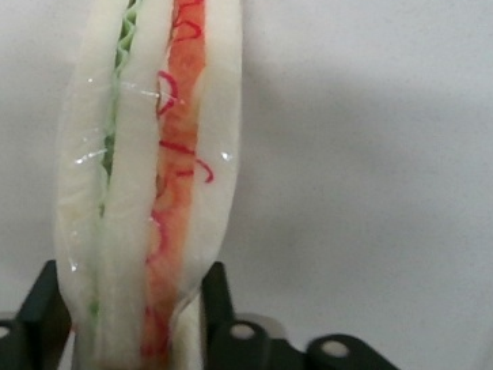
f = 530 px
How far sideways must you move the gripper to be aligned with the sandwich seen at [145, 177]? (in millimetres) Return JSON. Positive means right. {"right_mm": 4}
